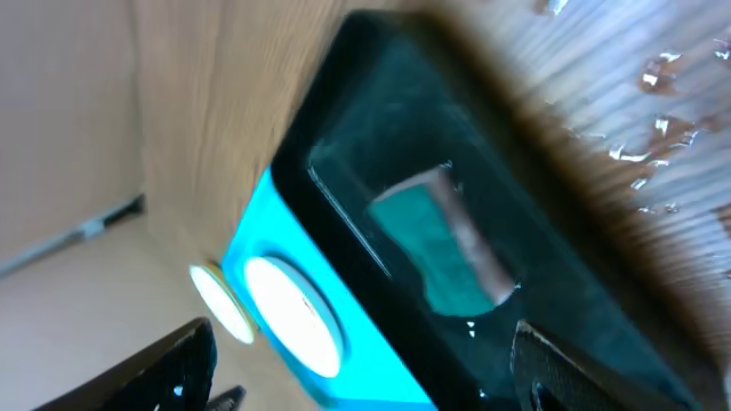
**Question:** Give me the range from the camera to the sponge at (x=440, y=256). A rough figure will do. Write numbers in words.
**Answer:** twenty-seven centimetres

**Question:** How much distance separates the camera from the spot at (x=352, y=182)? A rough figure will do. Write numbers in words.
**Answer:** thirty centimetres

**Question:** Give me the range from the camera to the spot at (x=57, y=372). A rough figure will do. Write numbers in words.
**Answer:** eighty centimetres

**Question:** Please tell me the depth of the spot at (x=206, y=373) as seen from the camera. A rough figure will do. Write numbers in words.
**Answer:** nine centimetres

**Question:** How far into the scene is the spot at (x=511, y=134), counting from the camera? A rough figure will do. Write numbers in words.
**Answer:** nineteen centimetres

**Question:** Checking: how far is the sponge at (x=440, y=256) from the spot at (x=352, y=182)? A rough figure will do. Write numbers in words.
**Answer:** nine centimetres

**Question:** farther from camera: the spot at (x=231, y=252) or the spot at (x=471, y=151)?
**Answer:** the spot at (x=231, y=252)

